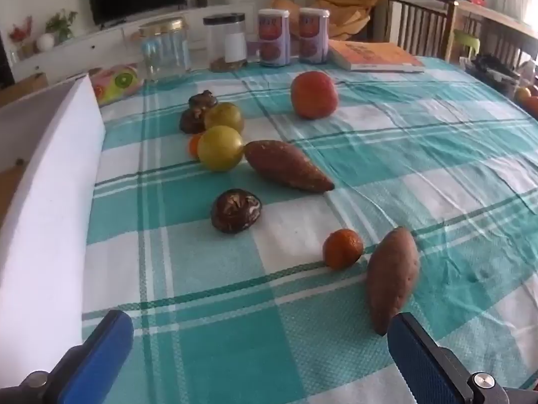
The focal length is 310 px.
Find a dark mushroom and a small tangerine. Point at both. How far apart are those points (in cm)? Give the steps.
Dark mushroom: at (236, 210), depth ≈ 26.5 cm
Small tangerine: at (343, 248), depth ≈ 22.3 cm
Offset in the image plane ≈ 8.7 cm
Depth offset = 26.5 - 22.3 = 4.2 cm
Total distance = sqrt(offset in the image plane^2 + depth offset^2) = sqrt(8.7^2 + 4.2^2) = 9.7 cm
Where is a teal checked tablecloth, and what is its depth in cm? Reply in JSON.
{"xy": [262, 355], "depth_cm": 19.6}
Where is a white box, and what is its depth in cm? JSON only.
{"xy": [47, 204], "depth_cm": 19.9}
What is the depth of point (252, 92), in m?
0.48
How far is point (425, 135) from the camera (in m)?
0.39
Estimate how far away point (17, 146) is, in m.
0.36
